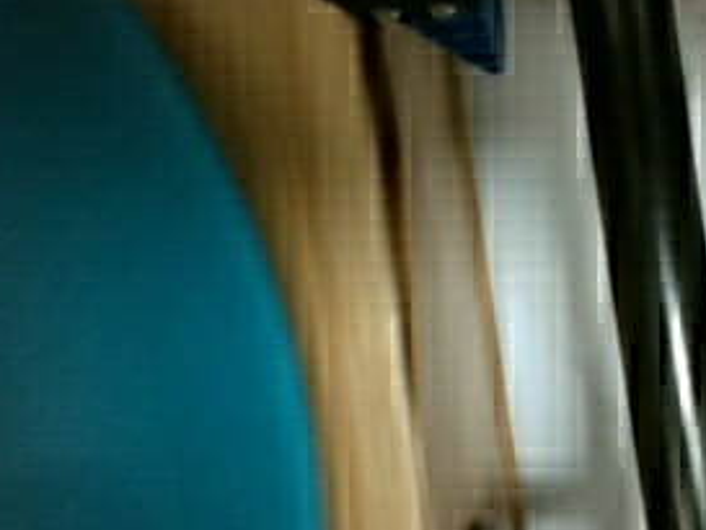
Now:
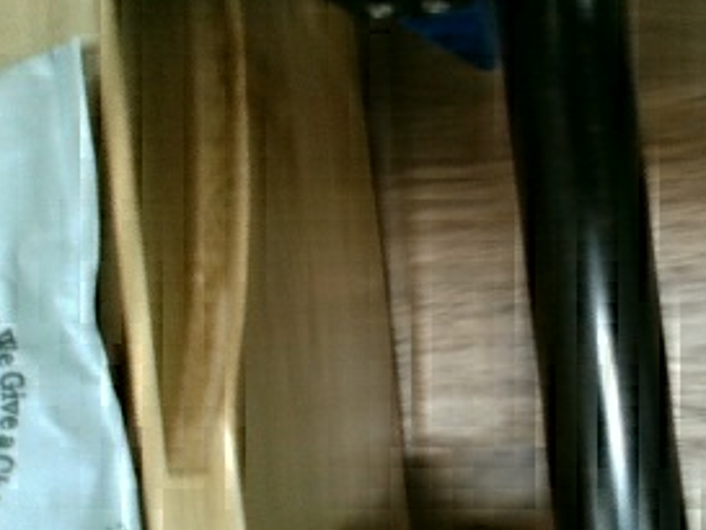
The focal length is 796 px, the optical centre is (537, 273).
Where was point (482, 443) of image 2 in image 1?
out of view
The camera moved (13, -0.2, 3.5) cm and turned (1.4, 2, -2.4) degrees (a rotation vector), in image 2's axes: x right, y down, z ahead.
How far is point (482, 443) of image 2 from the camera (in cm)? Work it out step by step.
In image 1: out of view, so can't triangulate
Depth ≈ 19.7 cm
